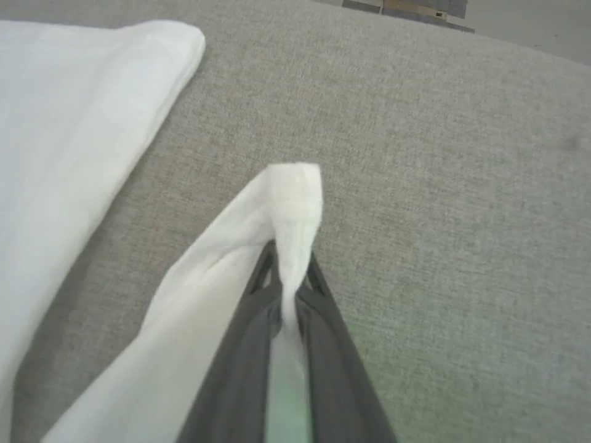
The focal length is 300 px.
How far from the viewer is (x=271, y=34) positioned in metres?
0.14

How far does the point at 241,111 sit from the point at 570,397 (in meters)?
0.15

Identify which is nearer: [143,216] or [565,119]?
[143,216]

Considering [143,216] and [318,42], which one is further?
[318,42]

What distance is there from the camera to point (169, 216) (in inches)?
4.36

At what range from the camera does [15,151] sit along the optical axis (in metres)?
0.11

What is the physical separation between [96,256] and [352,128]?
4.37 inches

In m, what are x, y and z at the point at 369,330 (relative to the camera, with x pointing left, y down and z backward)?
(-0.024, 0.036, -0.102)

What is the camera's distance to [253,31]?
5.65 inches

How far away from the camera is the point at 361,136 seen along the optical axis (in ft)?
0.41

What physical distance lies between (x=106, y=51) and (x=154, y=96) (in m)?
0.04

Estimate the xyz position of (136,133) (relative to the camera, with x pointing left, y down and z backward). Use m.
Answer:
(0.062, -0.035, -0.114)

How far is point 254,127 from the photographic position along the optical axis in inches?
4.80

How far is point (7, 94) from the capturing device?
0.12 meters

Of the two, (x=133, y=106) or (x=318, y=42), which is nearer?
(x=133, y=106)

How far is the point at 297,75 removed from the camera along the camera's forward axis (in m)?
0.13

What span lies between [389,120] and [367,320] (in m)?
0.08

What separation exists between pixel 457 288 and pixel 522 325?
0.03 meters

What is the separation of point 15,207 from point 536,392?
0.634 feet

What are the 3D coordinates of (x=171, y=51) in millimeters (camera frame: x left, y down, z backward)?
(54, -75, -128)

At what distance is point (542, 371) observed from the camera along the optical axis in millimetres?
103
